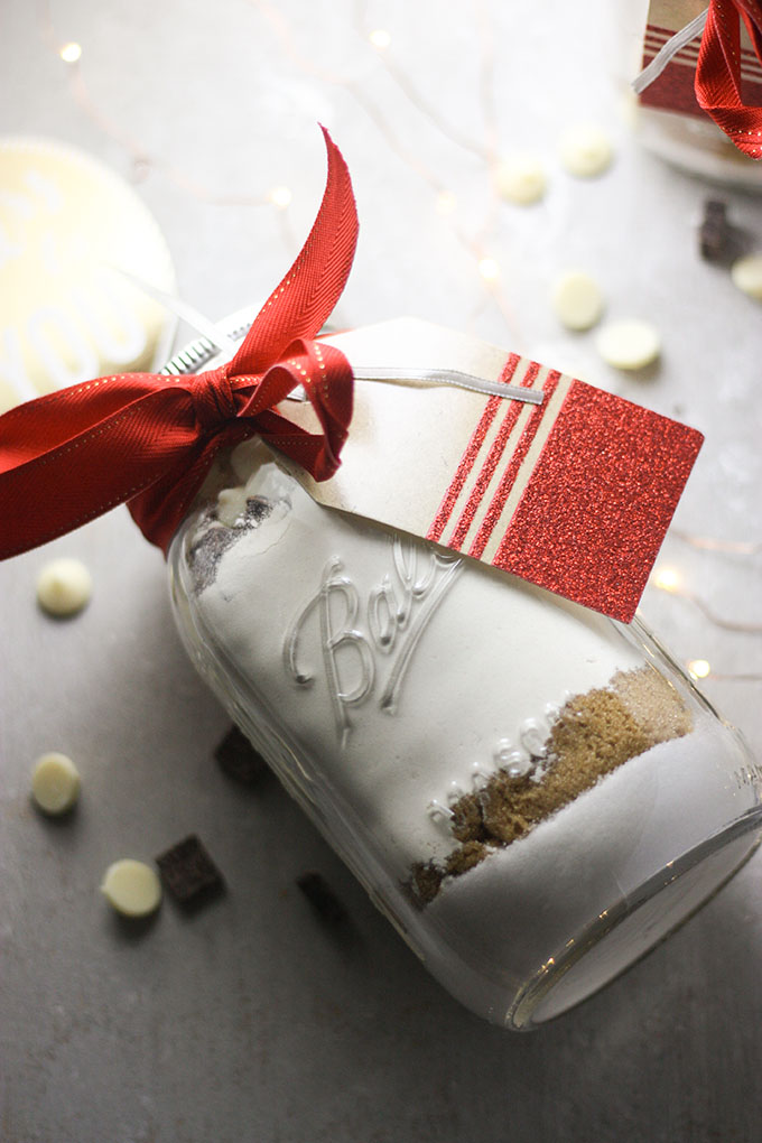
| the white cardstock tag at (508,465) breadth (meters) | 0.046 |
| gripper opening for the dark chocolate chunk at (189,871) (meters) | 0.014 |
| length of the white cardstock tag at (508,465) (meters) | 0.091 |
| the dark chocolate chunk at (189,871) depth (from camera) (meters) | 0.406 |
